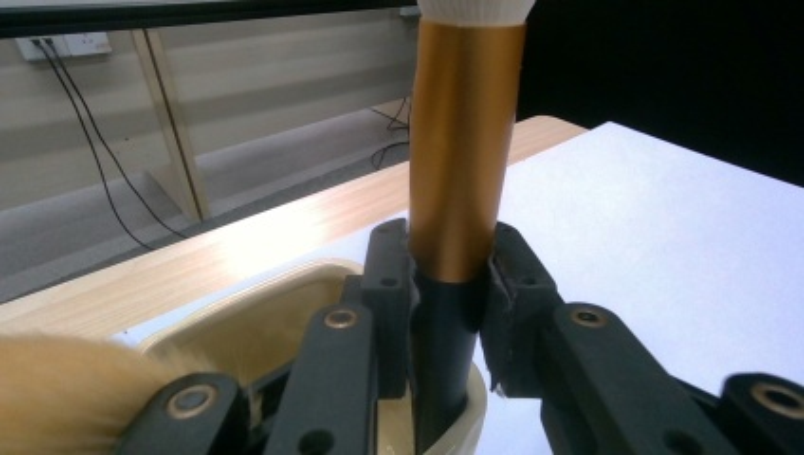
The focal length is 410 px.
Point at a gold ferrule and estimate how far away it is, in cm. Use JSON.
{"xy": [471, 55], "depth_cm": 6.8}
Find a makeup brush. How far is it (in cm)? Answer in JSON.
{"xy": [471, 29], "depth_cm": 6.7}
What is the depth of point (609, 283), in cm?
30.7
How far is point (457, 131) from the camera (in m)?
0.07
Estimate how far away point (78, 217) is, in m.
1.16
